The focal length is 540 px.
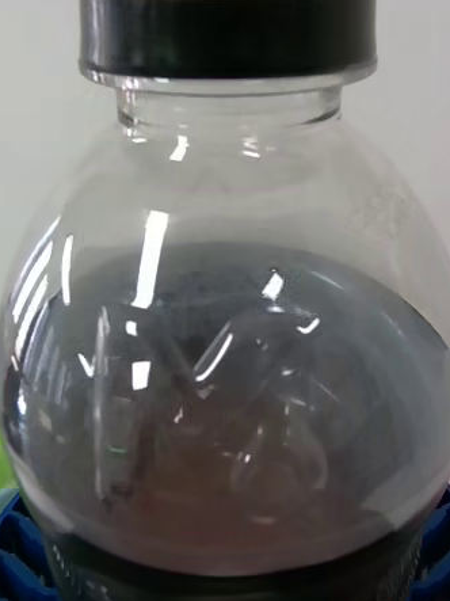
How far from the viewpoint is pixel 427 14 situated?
0.330 m

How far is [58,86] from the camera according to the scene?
40.0 centimetres

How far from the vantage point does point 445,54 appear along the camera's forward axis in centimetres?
33.8

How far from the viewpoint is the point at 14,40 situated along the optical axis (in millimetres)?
387
